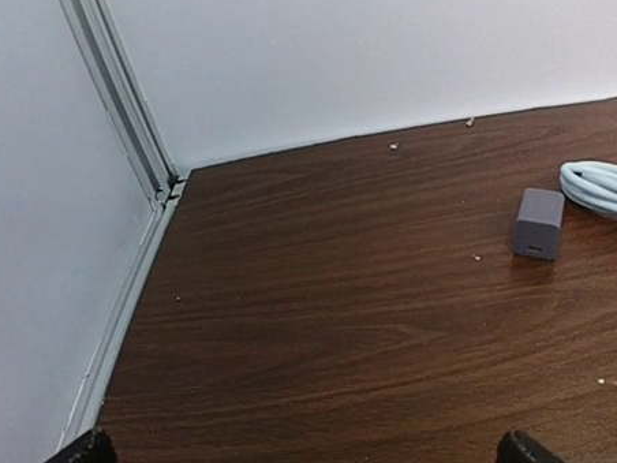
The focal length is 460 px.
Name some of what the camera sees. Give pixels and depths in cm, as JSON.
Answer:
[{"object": "dark grey adapter", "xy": [538, 224], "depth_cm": 24.5}]

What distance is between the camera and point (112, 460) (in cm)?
9.4

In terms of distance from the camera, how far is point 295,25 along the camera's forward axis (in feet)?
1.290

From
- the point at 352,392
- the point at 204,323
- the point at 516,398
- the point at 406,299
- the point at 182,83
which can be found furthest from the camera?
the point at 182,83

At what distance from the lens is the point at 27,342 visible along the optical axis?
0.789 ft

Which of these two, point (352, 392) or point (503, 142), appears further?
point (503, 142)

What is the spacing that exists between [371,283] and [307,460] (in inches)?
4.64

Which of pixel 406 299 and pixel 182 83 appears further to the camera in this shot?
pixel 182 83

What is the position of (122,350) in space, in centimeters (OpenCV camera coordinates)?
(-12.4, 7.9, 28.2)

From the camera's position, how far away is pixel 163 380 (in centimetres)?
25.5

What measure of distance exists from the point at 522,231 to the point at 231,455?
0.204 m

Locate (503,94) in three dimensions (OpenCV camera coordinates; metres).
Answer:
(0.195, -0.136, 0.419)

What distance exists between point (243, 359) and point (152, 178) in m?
0.261

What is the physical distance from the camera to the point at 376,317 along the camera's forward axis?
0.258m

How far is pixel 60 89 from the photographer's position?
33.0cm

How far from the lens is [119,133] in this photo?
1.338 ft

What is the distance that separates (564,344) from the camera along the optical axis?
0.209 meters

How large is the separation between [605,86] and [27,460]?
59.0 cm
